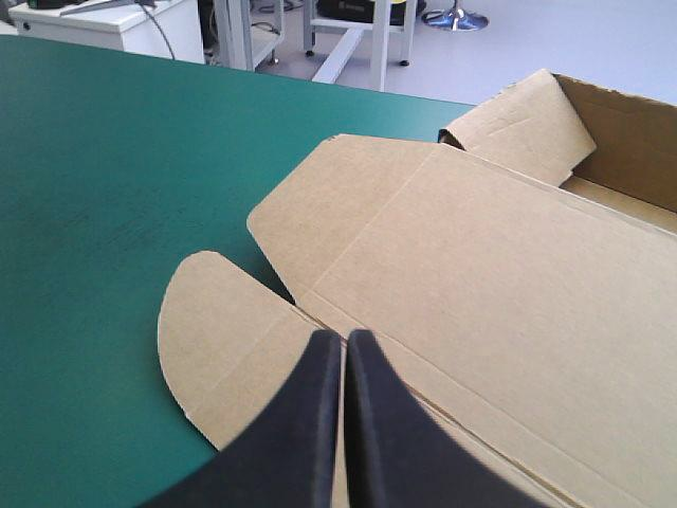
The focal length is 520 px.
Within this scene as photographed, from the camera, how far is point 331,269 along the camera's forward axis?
0.378 meters

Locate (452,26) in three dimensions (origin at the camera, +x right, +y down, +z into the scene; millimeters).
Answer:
(629, -1106, 2873)

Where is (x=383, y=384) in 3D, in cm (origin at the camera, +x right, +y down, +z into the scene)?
(0.8, 2.7, 9.2)

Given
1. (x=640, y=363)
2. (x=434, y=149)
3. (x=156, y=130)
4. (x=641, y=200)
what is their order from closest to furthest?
(x=640, y=363), (x=434, y=149), (x=641, y=200), (x=156, y=130)

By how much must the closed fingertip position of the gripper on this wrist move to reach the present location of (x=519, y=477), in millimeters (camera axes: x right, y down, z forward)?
(94, 97, 152)

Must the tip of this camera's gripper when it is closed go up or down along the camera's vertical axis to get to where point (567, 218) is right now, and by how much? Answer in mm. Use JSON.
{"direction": "up", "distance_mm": 40}

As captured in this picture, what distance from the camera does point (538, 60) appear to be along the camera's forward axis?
2511 mm

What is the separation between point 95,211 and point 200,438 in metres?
0.276

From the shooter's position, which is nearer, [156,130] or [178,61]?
[156,130]

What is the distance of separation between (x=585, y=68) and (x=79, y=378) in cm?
262.3

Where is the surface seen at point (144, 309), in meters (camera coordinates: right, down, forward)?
(-0.148, 0.062, 0.405)

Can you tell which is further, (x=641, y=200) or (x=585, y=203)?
(x=641, y=200)

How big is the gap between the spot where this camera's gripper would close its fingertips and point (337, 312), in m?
0.235

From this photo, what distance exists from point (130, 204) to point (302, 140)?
20.8 centimetres

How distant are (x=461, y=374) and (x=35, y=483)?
0.253m

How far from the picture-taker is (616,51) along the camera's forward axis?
2.619 meters

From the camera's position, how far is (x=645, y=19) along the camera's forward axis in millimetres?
2990

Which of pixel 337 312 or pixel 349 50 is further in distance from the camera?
pixel 349 50

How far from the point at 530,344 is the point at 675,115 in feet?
0.991

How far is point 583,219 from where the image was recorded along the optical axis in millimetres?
357

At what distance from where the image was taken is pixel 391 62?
2.483m

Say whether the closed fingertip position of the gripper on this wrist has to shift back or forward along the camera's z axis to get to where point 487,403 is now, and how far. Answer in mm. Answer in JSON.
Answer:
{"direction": "forward", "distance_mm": 178}

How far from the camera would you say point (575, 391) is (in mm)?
296

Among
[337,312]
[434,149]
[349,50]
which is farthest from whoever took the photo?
[349,50]

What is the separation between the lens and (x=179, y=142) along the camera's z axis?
1.996 ft

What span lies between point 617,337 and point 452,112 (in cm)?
43.0

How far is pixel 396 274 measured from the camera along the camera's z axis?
1.195 feet
